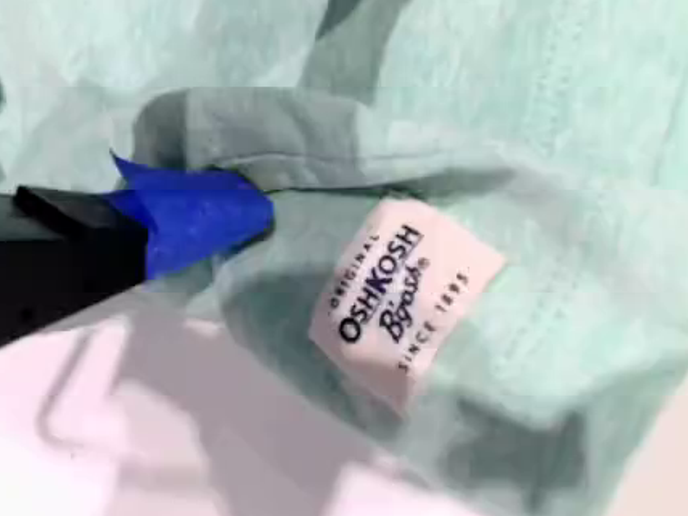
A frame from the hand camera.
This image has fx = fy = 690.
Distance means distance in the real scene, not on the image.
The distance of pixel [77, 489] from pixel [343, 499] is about 2.8 in.
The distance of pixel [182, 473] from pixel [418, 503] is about 2.0 in.
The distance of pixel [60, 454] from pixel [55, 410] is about 0.4 in.
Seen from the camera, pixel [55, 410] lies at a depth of 6.3 in.
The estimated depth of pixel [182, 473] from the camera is 5.5 in.
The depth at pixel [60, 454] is 6.3 in.
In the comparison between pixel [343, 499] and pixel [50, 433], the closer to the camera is pixel [343, 499].
